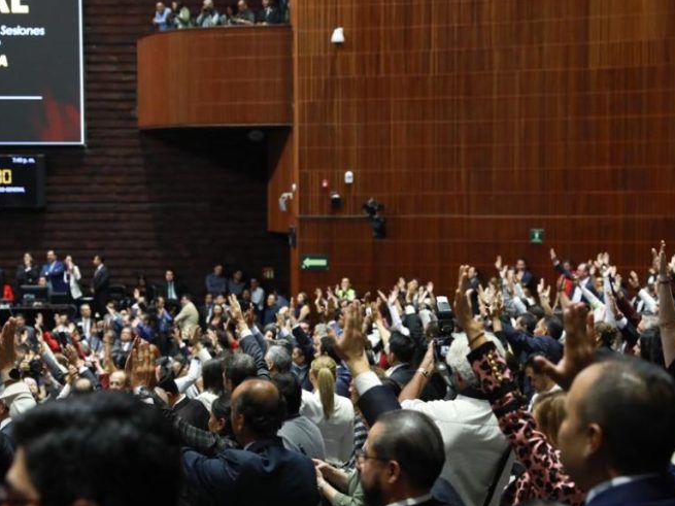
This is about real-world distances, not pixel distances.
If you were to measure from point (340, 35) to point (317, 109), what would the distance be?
1.16 m

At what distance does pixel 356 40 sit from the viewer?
19.5 m

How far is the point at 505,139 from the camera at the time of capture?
18779 millimetres

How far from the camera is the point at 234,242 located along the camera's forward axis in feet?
75.1

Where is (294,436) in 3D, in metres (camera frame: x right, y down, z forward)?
(-0.17, 0.70, 5.00)

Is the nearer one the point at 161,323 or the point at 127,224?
the point at 161,323

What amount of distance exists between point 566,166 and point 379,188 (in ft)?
9.18

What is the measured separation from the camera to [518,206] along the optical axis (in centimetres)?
1865

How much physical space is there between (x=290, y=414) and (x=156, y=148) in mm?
18099

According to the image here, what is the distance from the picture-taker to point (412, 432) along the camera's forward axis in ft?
10.4

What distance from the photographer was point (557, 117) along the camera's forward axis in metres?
18.4

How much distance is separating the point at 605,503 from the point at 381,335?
6475 mm

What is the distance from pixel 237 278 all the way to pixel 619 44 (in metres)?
7.31

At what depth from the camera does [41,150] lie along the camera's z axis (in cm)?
2215

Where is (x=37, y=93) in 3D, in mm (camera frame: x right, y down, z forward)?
(-4997, -2662, 21717)

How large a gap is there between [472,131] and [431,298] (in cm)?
467

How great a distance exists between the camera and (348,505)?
13.9ft

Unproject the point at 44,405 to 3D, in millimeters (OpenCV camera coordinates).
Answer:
(-456, 238, 2022)

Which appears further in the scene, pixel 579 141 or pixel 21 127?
pixel 21 127

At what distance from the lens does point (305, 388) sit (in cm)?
753
